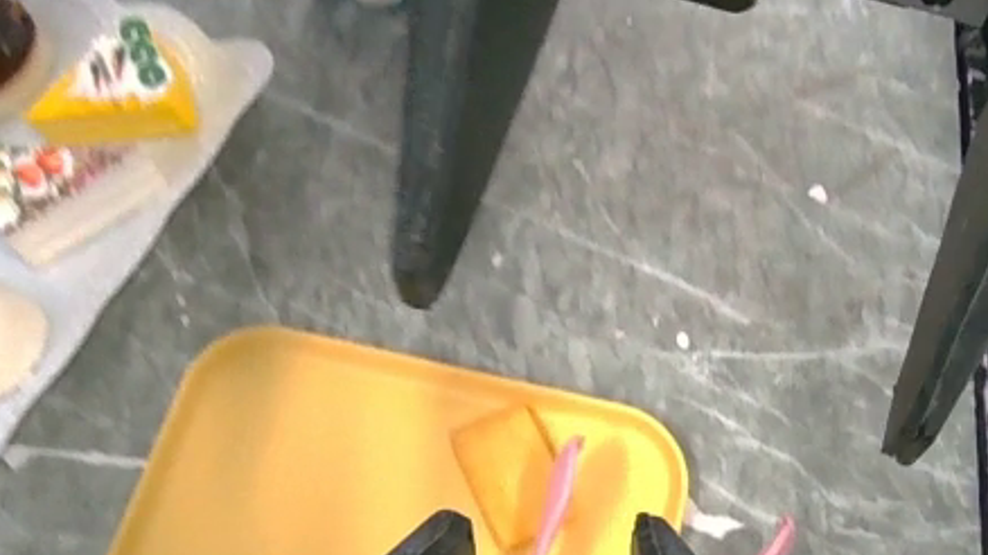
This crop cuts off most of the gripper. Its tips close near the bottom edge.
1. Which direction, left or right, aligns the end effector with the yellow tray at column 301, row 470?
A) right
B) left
B) left
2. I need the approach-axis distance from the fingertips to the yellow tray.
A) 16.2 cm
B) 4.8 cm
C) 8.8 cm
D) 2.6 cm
A) 16.2 cm
